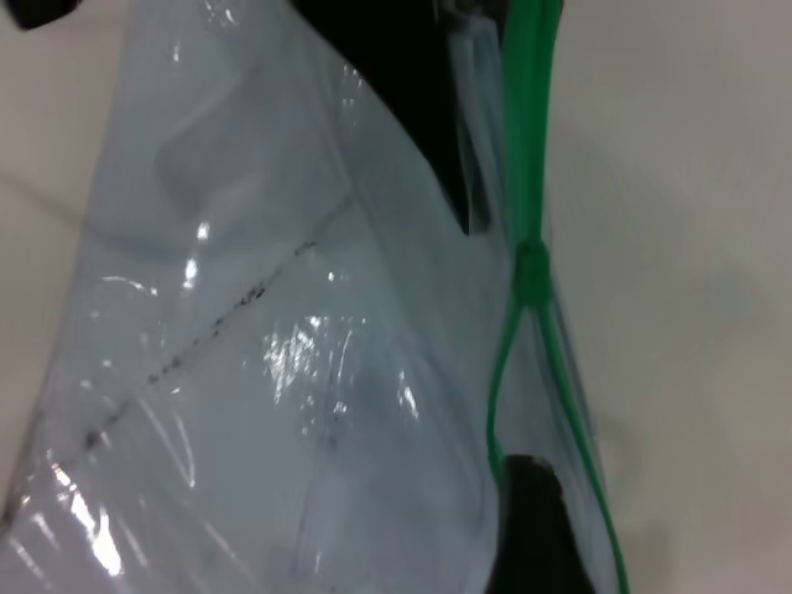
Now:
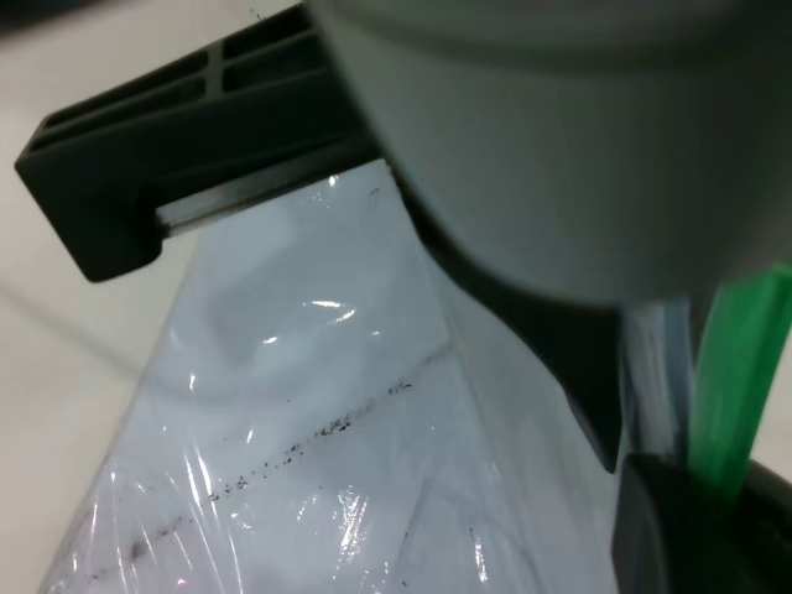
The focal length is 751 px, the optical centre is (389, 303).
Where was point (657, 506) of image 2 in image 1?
on the gripper
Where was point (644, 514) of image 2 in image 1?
on the gripper
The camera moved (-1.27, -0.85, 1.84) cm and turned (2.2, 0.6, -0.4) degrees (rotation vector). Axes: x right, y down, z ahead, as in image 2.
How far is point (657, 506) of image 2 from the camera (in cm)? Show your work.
In image 1: it moves with the camera, so can't triangulate
Depth ~ 10.3 cm
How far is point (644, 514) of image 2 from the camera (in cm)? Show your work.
In image 1: it moves with the camera, so can't triangulate
Depth ~ 10.3 cm
